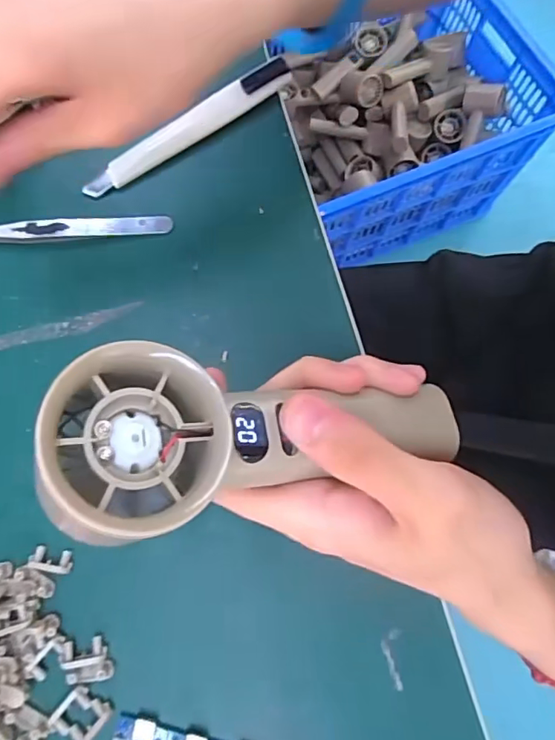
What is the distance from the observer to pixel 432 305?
0.41m

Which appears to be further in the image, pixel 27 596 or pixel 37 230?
pixel 37 230

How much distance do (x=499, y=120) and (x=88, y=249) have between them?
35.31 inches

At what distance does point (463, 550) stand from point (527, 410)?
0.20 meters

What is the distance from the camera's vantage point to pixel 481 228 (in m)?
1.06

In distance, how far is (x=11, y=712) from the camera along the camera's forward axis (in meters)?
0.22

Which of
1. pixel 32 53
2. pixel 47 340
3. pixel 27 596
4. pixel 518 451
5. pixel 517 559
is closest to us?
pixel 32 53

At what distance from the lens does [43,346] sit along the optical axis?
264 mm

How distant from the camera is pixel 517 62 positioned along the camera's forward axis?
0.83 m

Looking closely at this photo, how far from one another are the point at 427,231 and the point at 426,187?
0.18m

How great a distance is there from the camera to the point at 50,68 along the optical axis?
16.4cm

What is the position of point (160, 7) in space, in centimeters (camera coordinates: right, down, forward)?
(-4.2, -13.0, 17.0)

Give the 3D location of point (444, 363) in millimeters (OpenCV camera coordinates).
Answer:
(121, -8, 394)

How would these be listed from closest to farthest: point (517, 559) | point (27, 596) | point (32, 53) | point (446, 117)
1. point (32, 53)
2. point (517, 559)
3. point (27, 596)
4. point (446, 117)

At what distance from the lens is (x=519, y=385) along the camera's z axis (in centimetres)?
37.3

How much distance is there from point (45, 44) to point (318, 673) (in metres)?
0.29

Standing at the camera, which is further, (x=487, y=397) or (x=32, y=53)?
(x=487, y=397)

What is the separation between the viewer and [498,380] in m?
0.38

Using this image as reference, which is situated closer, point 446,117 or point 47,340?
point 47,340

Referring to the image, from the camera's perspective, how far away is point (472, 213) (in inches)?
40.57

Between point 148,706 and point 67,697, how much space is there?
0.03m

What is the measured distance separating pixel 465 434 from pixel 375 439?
204 millimetres

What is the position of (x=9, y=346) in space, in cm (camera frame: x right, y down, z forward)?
(-14.1, -1.4, 26.2)
